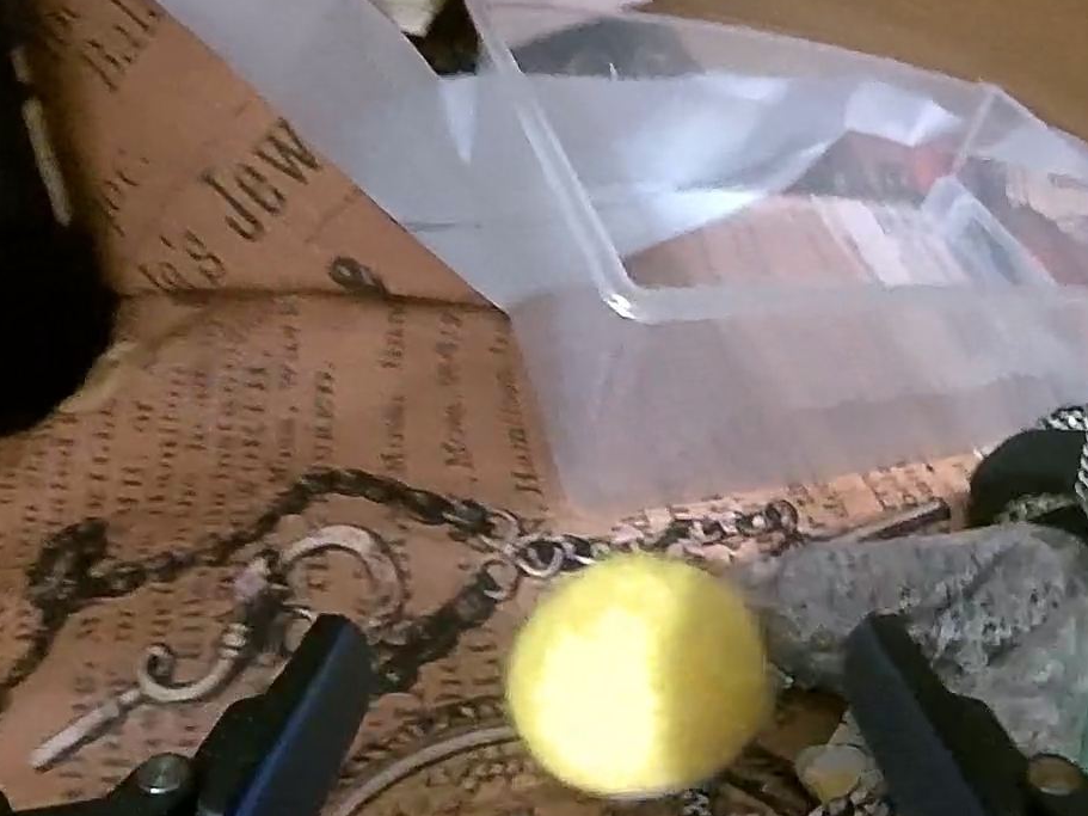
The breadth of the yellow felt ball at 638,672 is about 47 mm.
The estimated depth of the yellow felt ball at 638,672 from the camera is 118 mm.
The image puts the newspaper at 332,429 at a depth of 186 mm.
